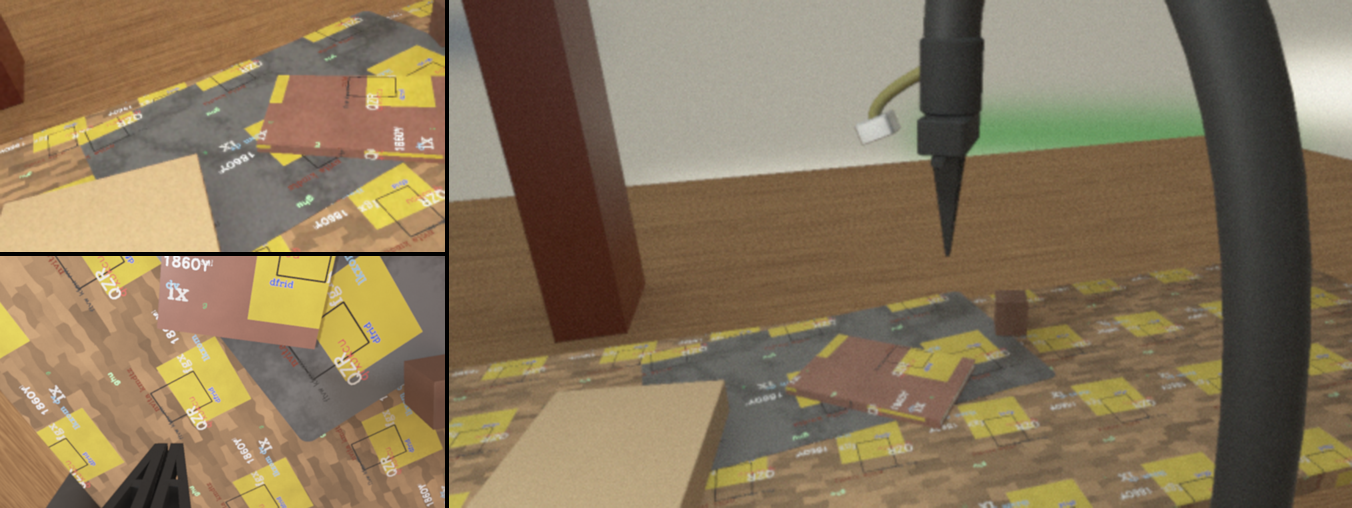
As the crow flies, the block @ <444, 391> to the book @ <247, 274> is 8in.
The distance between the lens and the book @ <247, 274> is 12in.
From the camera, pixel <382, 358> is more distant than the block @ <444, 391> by 2in.
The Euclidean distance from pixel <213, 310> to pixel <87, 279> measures 5in.
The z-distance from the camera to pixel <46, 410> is 15in.
